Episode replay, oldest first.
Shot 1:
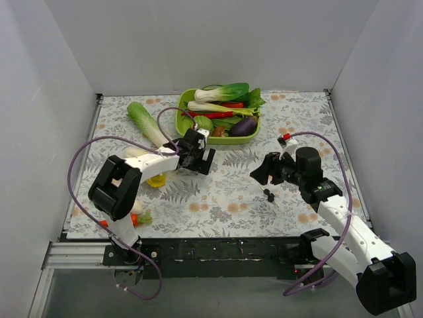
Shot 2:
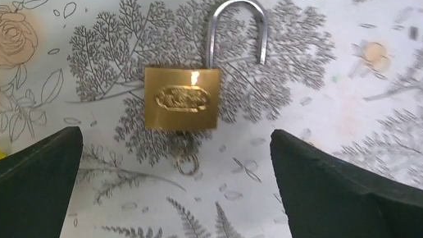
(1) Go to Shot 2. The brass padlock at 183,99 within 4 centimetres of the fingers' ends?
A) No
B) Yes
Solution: B
